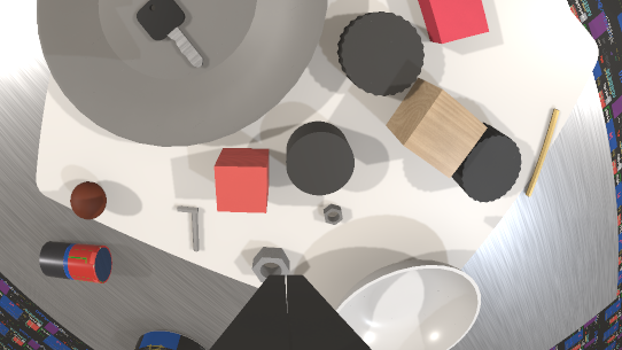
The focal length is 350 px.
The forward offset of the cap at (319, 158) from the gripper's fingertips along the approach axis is 10.0 centimetres.
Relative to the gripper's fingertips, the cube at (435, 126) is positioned 8.7 centimetres right, 3.7 centimetres up and 8.1 centimetres forward.
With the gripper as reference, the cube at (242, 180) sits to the left.
